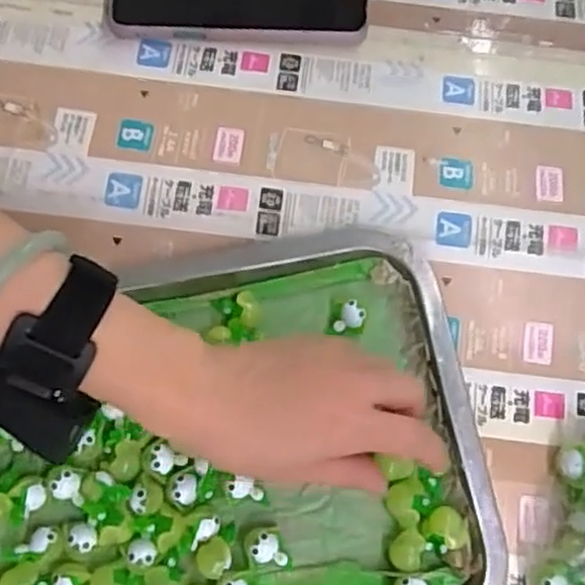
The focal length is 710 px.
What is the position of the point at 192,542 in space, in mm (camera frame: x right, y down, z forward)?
(-49, 122, 354)

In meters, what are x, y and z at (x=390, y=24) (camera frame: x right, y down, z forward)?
(0.065, -0.177, 0.461)

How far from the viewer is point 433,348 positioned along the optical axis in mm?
381

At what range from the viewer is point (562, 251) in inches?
16.05

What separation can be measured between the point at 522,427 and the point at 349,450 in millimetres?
127

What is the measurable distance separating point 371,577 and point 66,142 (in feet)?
0.963

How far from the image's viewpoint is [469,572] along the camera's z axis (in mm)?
354

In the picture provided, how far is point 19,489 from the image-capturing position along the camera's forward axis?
0.356 meters

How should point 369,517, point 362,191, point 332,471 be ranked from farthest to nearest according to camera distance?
point 362,191 > point 369,517 > point 332,471

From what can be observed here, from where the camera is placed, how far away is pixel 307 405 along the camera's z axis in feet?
1.032

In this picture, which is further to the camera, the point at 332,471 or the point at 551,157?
the point at 551,157

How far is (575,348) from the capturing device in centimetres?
40.7

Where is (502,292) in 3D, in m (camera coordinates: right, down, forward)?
(0.120, 0.000, 0.407)

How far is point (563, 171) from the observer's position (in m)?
0.421

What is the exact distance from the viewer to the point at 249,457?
32.1 cm

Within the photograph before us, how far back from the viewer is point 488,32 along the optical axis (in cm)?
45.8

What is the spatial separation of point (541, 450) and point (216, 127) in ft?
0.856

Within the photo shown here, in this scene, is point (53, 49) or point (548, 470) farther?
point (53, 49)

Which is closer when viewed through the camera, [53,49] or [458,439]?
[458,439]

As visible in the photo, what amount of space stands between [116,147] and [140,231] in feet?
0.180

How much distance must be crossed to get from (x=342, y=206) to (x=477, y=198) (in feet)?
0.262

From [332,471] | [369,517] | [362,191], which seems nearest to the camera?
[332,471]

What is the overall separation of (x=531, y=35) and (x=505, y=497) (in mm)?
290
